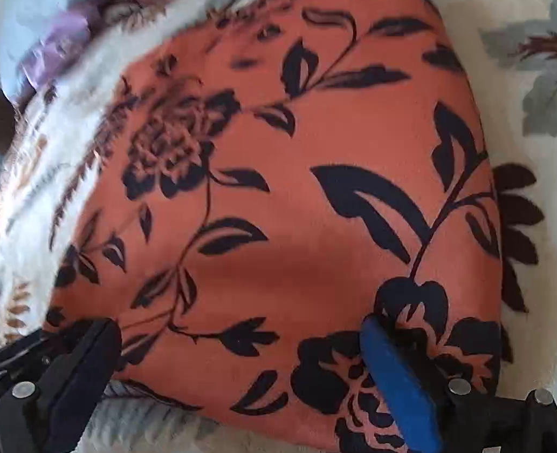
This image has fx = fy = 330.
What's the depth to the spot at pixel <501, 317> in cm? Round it. Answer in a sentence.
The picture puts the spot at pixel <501, 317> at a depth of 10 cm.
The spot at pixel <0, 92> is how far from the camera in cm? Round it. Answer in a sentence.
The distance from the camera to the spot at pixel <0, 92> is 82 cm.
distance camera the spot at pixel <65, 308>
[cm] Round it. Answer in a sentence.
From the viewpoint of this photo, the spot at pixel <65, 308> is 15 cm away.
Give the depth of the spot at pixel <179, 160> relative to the camera. [cm] Round it. Answer in a sentence.
The depth of the spot at pixel <179, 160> is 16 cm.
Depth reading at the spot at pixel <54, 304> in cm? Round it. Answer in a sentence.
The z-distance from the camera to the spot at pixel <54, 304> is 16 cm.
what is distance of the spot at pixel <259, 146> to the camera
[cm] Round it. Answer in a sentence.
In camera coordinates, the spot at pixel <259, 146> has a depth of 14 cm.
Estimate the distance from the camera to the spot at pixel <174, 324>. [cm] Round it. Answer in a sentence.
The camera sees the spot at pixel <174, 324> at a depth of 13 cm.
